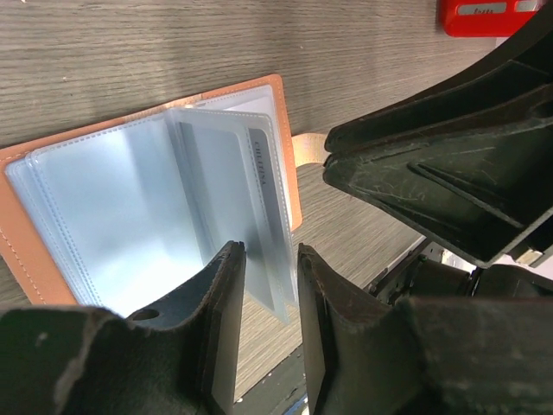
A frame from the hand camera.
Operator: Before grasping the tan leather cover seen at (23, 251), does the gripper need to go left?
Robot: Yes
